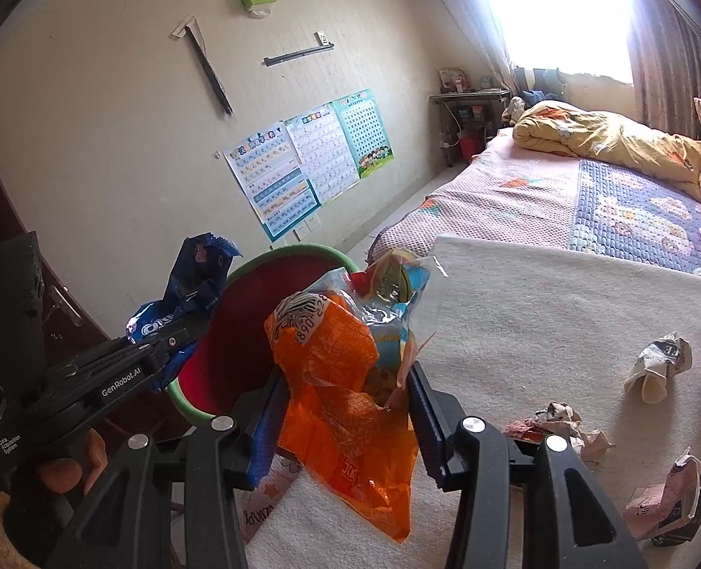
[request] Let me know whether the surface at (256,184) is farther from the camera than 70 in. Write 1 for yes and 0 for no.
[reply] 0
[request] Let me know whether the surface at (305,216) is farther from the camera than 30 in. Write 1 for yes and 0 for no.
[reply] 1
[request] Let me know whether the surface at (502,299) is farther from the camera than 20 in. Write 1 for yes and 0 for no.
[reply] 0
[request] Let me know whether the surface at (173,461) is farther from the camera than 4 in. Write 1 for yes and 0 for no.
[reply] 0
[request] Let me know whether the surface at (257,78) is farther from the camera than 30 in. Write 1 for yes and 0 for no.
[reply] 1
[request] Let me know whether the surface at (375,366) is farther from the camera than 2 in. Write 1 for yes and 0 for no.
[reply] 1
